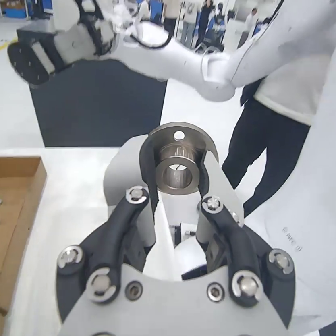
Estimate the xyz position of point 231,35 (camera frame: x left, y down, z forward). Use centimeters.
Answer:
(-179.8, -375.4, 511.2)

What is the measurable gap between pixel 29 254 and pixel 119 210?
40.9cm

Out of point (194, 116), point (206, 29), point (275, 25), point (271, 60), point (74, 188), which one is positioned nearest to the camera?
point (275, 25)

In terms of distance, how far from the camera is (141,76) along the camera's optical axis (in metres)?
1.049

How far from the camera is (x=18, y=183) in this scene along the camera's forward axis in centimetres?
48.6

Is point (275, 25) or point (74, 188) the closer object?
point (275, 25)

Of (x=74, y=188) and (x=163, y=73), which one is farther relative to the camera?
(x=74, y=188)

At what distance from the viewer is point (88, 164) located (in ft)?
1.898

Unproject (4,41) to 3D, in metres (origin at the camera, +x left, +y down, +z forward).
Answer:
(3.071, -2.346, 3.331)

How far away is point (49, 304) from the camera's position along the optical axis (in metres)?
0.328

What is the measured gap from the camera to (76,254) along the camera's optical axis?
0.074 meters

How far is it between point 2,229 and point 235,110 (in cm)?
307.4

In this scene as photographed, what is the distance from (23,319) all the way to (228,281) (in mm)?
407

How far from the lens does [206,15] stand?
4442 millimetres

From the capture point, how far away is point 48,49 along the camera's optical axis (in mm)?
258

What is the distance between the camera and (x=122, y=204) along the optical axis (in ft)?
0.294

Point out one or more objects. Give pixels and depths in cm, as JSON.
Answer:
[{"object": "flanged bushing", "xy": [173, 177], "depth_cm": 13.9}]

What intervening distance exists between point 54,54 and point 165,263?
42.0 centimetres
